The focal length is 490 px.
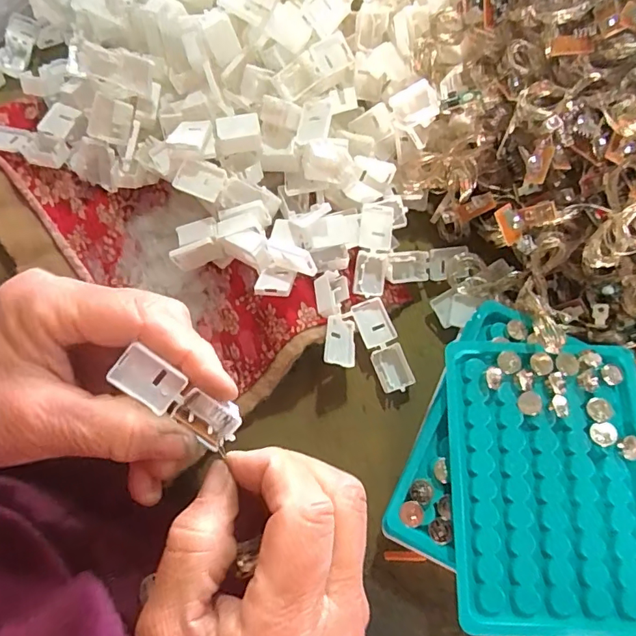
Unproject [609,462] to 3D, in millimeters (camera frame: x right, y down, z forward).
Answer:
(140, 70, 237)

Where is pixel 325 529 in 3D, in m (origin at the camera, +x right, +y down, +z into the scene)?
(0.003, 0.075, 0.173)

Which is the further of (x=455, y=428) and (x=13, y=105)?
(x=13, y=105)

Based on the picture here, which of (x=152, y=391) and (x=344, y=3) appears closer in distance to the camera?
(x=152, y=391)

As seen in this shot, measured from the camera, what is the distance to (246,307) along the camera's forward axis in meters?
0.28

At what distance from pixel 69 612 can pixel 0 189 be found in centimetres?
25.5

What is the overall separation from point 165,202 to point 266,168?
72mm

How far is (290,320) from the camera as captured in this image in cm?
27.0

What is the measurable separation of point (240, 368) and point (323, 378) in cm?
5.0

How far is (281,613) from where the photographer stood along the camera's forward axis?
159 mm

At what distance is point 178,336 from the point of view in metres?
0.20

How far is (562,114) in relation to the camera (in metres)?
0.26

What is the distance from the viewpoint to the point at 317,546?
16.8 centimetres

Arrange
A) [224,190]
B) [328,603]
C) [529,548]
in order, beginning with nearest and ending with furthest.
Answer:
[328,603]
[529,548]
[224,190]

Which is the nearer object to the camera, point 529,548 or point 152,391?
point 152,391

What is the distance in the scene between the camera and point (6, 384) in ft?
0.60

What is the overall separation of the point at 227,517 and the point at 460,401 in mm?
128

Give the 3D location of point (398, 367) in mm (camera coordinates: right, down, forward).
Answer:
(48, 30, 294)

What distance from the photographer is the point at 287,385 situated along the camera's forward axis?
29.0cm

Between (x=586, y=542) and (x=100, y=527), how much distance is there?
0.31m

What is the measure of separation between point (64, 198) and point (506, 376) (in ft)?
0.96

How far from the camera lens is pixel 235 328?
0.28 meters

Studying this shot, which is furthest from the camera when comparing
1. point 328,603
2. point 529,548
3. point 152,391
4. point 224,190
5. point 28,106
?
point 28,106
